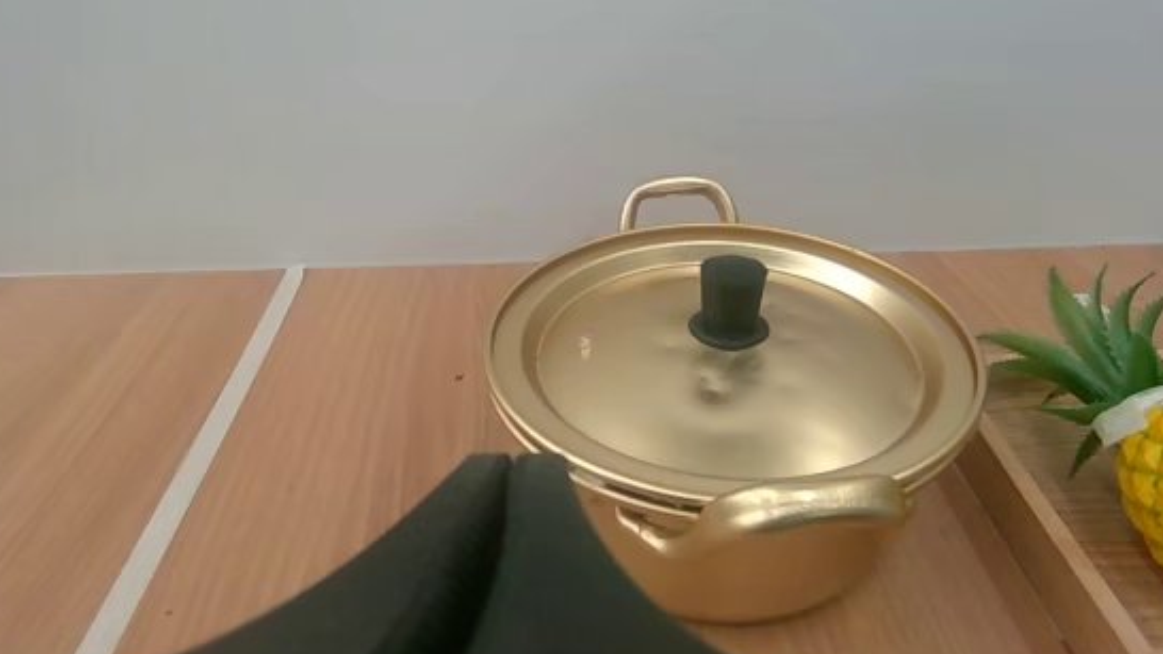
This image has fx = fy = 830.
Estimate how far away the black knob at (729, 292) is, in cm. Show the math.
Real size ≈ 3.2 cm
Endpoints: (729, 256), (729, 350)
Apparent size = 350 − 256 = 94 px
Distance = focal length × real size ÷ apparent size = 830 × 3.2 ÷ 94 = 28.3 cm
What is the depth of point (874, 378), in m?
0.28
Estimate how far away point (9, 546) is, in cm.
30.0
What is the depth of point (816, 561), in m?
0.24
